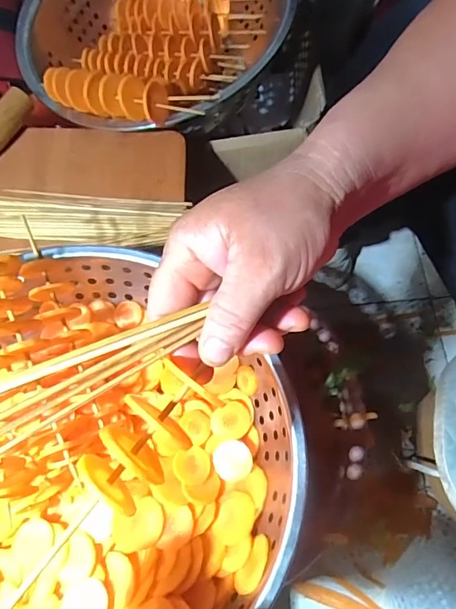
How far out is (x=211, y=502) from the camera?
0.342 metres

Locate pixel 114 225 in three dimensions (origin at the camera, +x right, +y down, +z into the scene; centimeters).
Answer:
(-12.2, -8.4, 48.9)

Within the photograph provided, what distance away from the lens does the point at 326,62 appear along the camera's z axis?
0.939 metres

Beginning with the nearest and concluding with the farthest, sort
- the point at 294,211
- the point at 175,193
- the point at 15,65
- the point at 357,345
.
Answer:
1. the point at 294,211
2. the point at 175,193
3. the point at 15,65
4. the point at 357,345

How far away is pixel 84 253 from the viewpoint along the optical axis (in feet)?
1.220

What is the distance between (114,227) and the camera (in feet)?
1.599

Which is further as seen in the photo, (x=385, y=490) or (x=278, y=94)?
(x=278, y=94)

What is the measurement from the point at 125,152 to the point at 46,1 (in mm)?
292

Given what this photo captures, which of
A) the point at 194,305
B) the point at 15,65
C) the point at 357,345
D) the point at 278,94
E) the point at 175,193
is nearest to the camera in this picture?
the point at 194,305

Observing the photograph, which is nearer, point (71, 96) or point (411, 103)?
point (411, 103)

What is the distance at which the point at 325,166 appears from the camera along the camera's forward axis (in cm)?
21.7

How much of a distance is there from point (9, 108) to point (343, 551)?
0.706 m

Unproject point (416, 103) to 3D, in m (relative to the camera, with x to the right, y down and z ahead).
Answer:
(0.099, -0.103, 0.230)

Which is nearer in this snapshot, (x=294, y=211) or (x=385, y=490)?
(x=294, y=211)

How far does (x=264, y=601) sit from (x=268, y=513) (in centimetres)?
6.4

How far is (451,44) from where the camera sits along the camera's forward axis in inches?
9.16

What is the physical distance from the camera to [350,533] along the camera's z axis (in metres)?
0.596

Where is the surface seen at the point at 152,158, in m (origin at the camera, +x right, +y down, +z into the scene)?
(-0.086, -0.169, 0.529)

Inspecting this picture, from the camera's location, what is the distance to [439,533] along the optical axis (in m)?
0.564

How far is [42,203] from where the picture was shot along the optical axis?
498 millimetres

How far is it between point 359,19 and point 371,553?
3.297 ft

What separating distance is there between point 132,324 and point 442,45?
307mm

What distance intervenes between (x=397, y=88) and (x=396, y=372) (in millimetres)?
527
